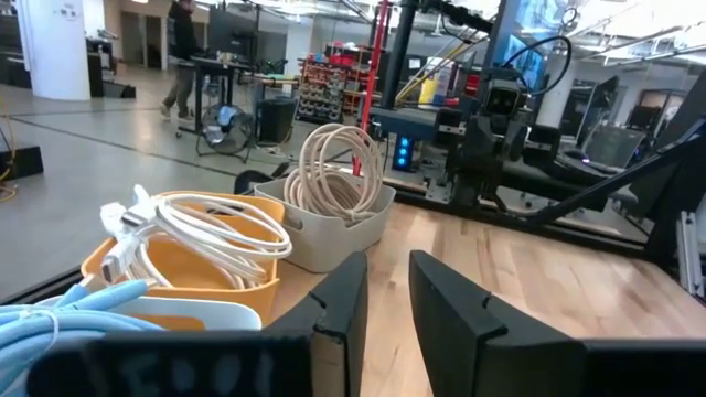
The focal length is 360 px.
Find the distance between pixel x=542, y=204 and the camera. The camera is 0.604 m from pixel x=542, y=204.
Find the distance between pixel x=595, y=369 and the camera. The camera is 0.035 m from pixel x=595, y=369.
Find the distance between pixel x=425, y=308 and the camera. The camera is 0.088 m from pixel x=425, y=308.
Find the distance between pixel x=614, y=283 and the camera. The camera is 0.413 m from pixel x=614, y=283.
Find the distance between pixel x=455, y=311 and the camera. The camera is 0.068 m from pixel x=455, y=311.
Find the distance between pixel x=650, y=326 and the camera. The camera is 0.351 m from pixel x=650, y=326.
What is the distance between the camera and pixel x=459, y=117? Somewhere near 0.546 m.
